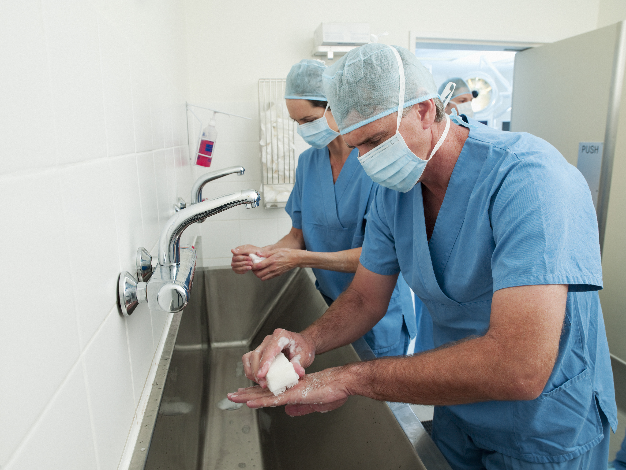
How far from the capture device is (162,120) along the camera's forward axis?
49.4 inches

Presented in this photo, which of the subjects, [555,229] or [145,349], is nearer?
[555,229]

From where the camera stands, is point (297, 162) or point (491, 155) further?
point (297, 162)

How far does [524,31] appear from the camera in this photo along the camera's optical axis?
8.58 feet

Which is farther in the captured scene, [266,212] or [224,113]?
[266,212]

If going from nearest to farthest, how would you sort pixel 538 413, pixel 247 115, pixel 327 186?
1. pixel 538 413
2. pixel 327 186
3. pixel 247 115

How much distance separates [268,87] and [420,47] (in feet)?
3.87

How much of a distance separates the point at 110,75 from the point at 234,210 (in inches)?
70.5

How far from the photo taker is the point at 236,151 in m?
2.41

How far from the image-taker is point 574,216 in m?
0.67

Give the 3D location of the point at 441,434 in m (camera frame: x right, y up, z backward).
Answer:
(0.31, -0.48, -1.00)

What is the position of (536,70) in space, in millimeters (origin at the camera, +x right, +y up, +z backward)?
(1455, 1069, -2717)

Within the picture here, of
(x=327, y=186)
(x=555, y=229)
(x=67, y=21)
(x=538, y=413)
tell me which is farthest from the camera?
(x=327, y=186)

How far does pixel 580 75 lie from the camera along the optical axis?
7.96 ft

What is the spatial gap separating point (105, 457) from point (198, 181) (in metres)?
1.05

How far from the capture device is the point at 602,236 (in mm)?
2477

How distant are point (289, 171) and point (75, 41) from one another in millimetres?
1798

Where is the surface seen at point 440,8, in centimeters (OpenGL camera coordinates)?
(76, 134, -248)

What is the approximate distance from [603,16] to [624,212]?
50.3 inches

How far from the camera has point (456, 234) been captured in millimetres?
904

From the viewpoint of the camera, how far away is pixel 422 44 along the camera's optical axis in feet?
8.76

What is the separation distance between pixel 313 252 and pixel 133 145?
2.35 ft

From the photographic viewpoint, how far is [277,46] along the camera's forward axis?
234cm
